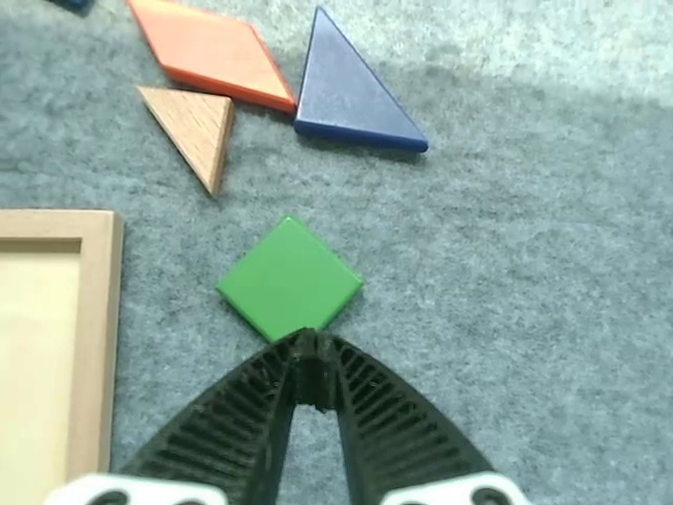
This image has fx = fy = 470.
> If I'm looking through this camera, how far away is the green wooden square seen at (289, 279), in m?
0.157 meters
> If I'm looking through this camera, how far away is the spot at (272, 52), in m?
0.180 meters
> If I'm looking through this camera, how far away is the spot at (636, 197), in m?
0.178 meters
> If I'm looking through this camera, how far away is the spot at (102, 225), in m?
0.157 meters
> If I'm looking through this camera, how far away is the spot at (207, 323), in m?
0.163 meters
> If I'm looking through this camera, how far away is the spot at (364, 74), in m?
0.170 meters
